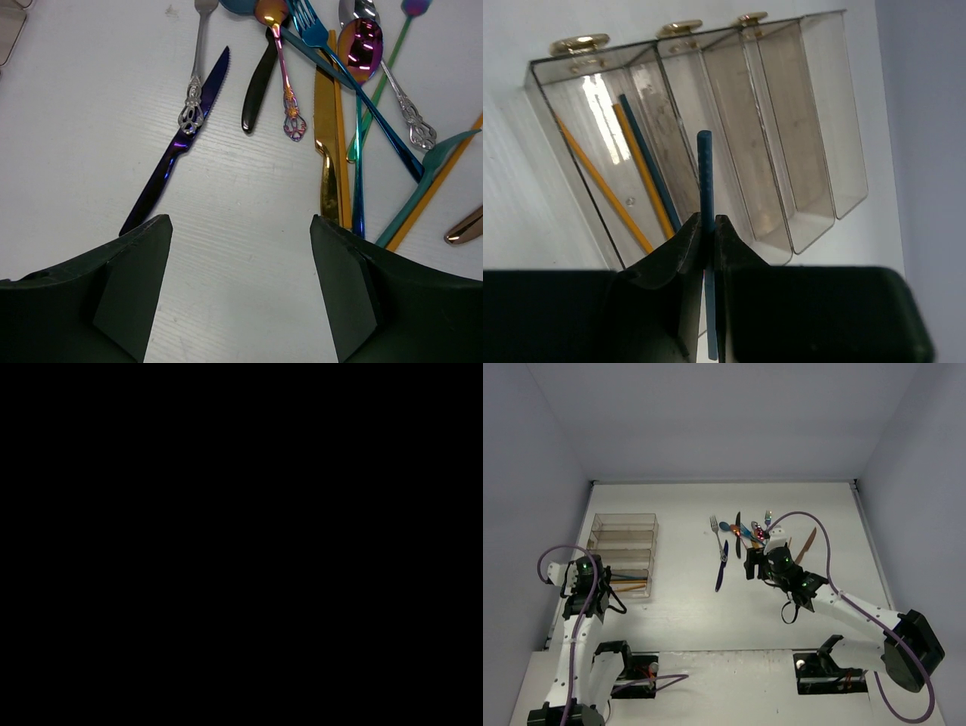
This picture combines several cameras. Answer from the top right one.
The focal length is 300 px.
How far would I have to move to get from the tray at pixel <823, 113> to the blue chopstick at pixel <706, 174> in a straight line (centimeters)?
34.6
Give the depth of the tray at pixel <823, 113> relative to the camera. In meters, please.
0.412
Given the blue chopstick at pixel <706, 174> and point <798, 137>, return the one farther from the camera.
point <798, 137>
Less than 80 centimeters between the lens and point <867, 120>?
Yep
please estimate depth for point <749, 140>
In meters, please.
0.334
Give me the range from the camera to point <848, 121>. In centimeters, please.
45.3
